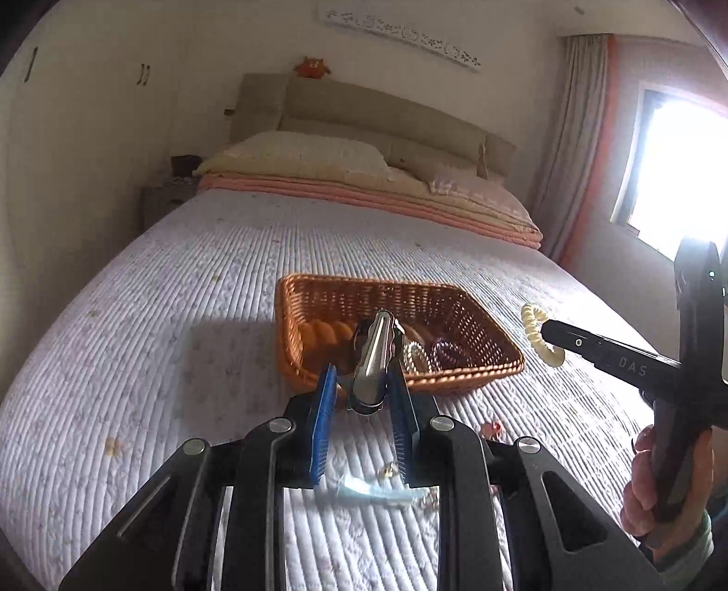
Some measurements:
range to the pale blue clip at pixel 376,494: 19.6 centimetres.
the wicker basket at pixel 456,383 depth: 28.0 centimetres.
more remote of the bed at pixel 177,291 and the silver metal hair clip at pixel 374,360: The bed.
camera depth of point 167,194: 123.2 centimetres.
more remote of point 255,190 and point 162,253: Point 255,190.
point 480,97 camera distance: 154.7 centimetres.
farther from viewpoint point 307,325 vs point 493,205: Point 493,205.
